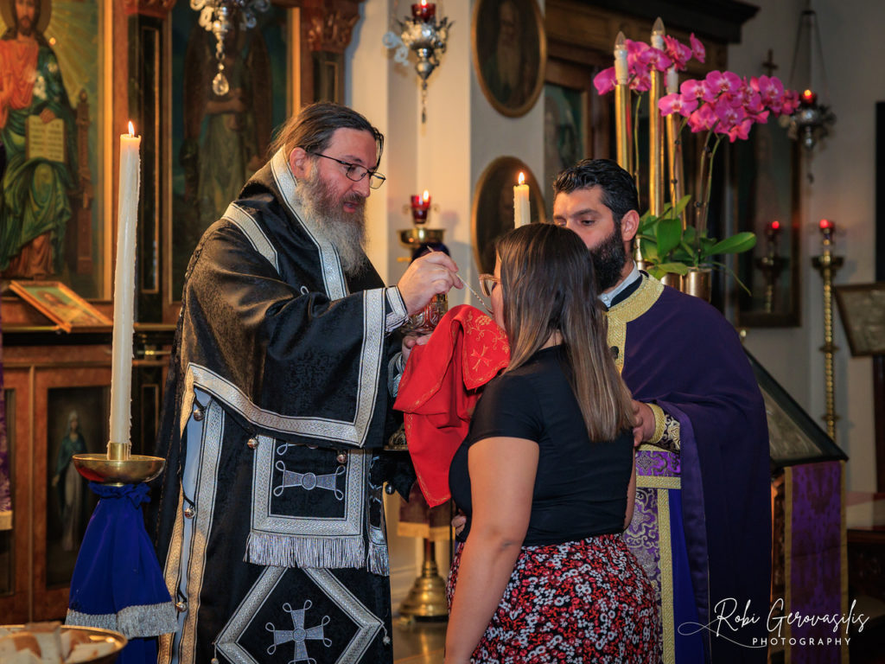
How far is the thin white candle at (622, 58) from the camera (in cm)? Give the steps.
Opposite edges: (620, 30), (622, 86)
True size ≈ 18.8 cm
Size in the image = sqrt((622 - 620)^2 + (86 - 30)^2) = 56 px
Focal length ≈ 1010 px
Depth = focal length * true size / size in the image = 1010 * 18.8 / 56 = 339.1 cm
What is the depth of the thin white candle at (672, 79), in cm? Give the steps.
Opposite edges: (672, 67), (671, 93)
True size ≈ 9.6 cm
Size in the image = sqrt((672 - 671)^2 + (93 - 67)^2) = 26 px
Depth = focal length * true size / size in the image = 1010 * 9.6 / 26 = 372.9 cm
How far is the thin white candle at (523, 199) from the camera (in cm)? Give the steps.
Opposite edges: (521, 171), (522, 225)
True size ≈ 13.8 cm
Size in the image = sqrt((522 - 521)^2 + (225 - 171)^2) = 54 px
Depth = focal length * true size / size in the image = 1010 * 13.8 / 54 = 258.1 cm
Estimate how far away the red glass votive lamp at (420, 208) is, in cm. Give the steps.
Opposite edges: (423, 191), (423, 225)
True size ≈ 17.7 cm
Size in the image = 225 - 191 = 34 px
Depth = focal length * true size / size in the image = 1010 * 17.7 / 34 = 525.8 cm
